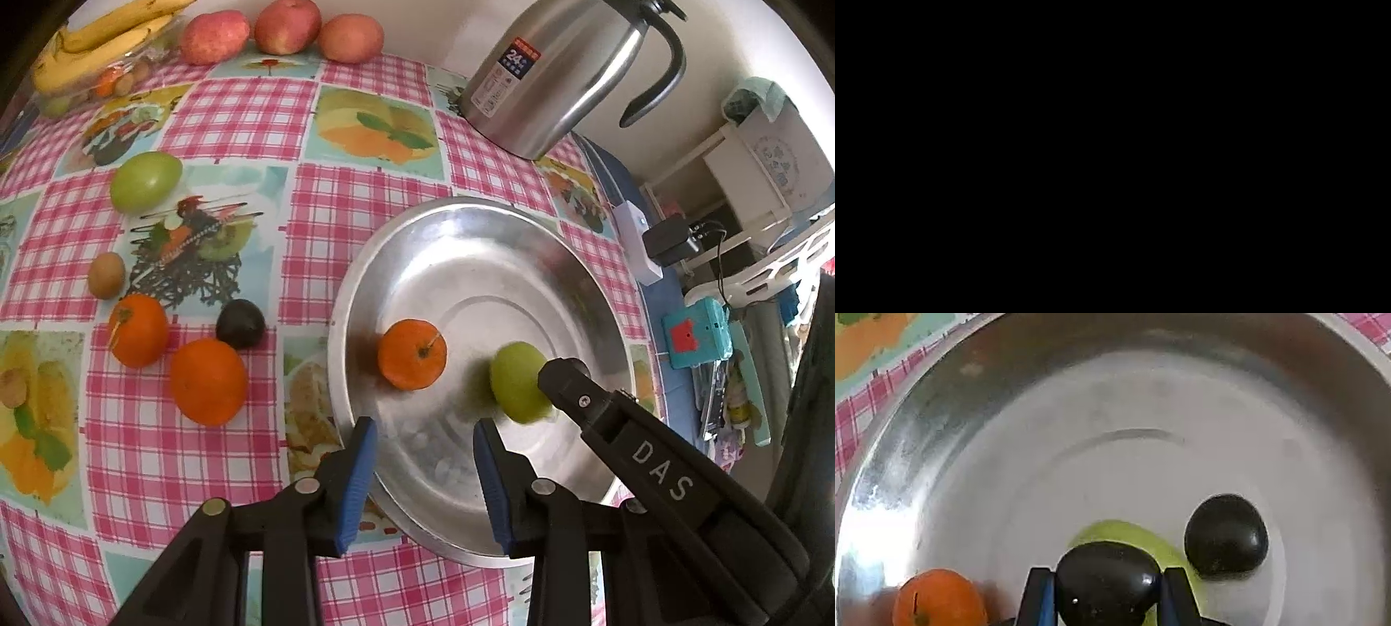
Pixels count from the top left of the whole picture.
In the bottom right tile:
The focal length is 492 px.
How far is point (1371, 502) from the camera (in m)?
0.158
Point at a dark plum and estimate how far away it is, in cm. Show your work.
Location: (1226, 536)
Opposite edges: (1226, 494), (1226, 580)
Apparent size = 580 - 494 = 86 px
Actual size ≈ 2.9 cm
Depth = focal length × actual size / apparent size = 492 × 2.9 / 86 = 16.6 cm
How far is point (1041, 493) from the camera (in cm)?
20.0
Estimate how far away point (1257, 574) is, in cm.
16.7
